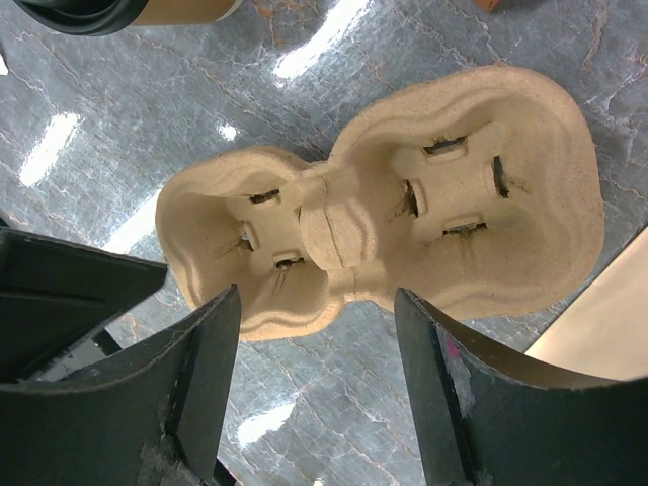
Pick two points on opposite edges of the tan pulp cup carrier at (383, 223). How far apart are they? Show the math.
True size ≈ 21.0 cm
Edges: (178, 284), (595, 162)
Apparent size = √((595 − 178)² + (284 − 162)²) = 434 px
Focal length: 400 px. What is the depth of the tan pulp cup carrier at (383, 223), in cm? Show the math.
Distance from the camera = focal length × true size ÷ apparent size = 400 × 21.0 ÷ 434 = 19.4 cm
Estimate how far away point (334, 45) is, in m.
0.211
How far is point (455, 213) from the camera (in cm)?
20.0
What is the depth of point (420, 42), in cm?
19.7
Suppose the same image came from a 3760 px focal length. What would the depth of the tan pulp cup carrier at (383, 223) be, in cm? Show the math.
Distance from the camera = focal length × true size ÷ apparent size = 3760 × 21.0 ÷ 434 = 181.9 cm
